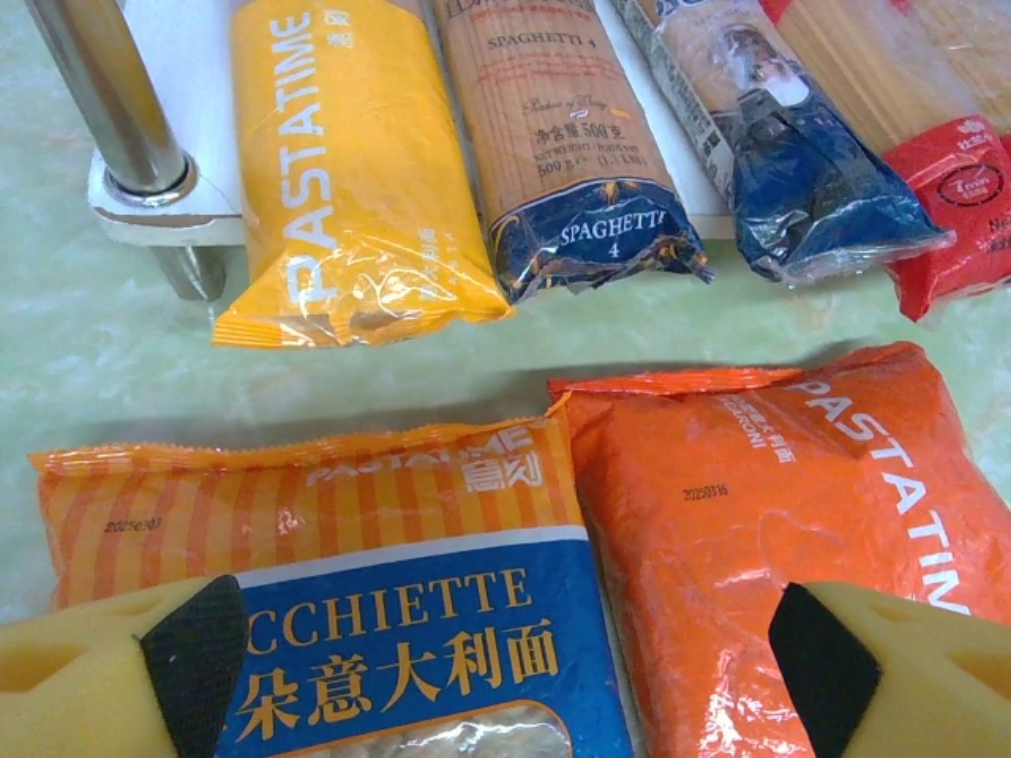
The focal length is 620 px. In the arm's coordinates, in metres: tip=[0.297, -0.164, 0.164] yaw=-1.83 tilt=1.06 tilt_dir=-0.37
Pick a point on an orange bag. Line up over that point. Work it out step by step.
Orange bag: pixel (732, 482)
Where the gripper would land: (452, 651)
Gap right in the picture ≈ 0.098 m
Gap up in the picture ≈ 0.060 m
Picture right, in the arm's axes = (cos(yaw), sin(yaw)) = (cos(-1.83), sin(-1.83)) = (-0.256, -0.967)
Picture up, in the arm's axes = (-sin(yaw), cos(yaw)) = (0.967, -0.256)
Move = gap right × picture right + gap up × picture up = 0.098 × (-0.256, -0.967) + 0.060 × (0.967, -0.256) = (0.033, -0.110) m
Goal = tip + move = (0.297, -0.164) + (0.033, -0.110) = (0.330, -0.274) m
Length of the move = √(0.033² + (-0.110)²) = 0.115 m
Lined up already (within 0.02 m)? 0.115 ≥ 0.02, so no
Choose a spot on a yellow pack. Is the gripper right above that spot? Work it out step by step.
Yellow pack: pixel (364, 229)
Where the gripper would land: (452, 651)
Gap right in the picture ≈ -0.038 m
Gap up in the picture ≈ 0.111 m
Picture right, in the arm's axes = (cos(yaw), sin(yaw)) = (cos(-1.83), sin(-1.83)) = (-0.256, -0.967)
Picture up, in the arm's axes = (-sin(yaw), cos(yaw)) = (0.967, -0.256)
Move = gap right × picture right + gap up × picture up = -0.038 × (-0.256, -0.967) + 0.111 × (0.967, -0.256) = (0.117, 0.008) m
Goal = tip + move = (0.297, -0.164) + (0.117, 0.008) = (0.414, -0.156) m
Length of the move = √(0.117² + 0.008²) = 0.117 m
Lined up (within 0.02 m)? 0.117 ≥ 0.02, so no
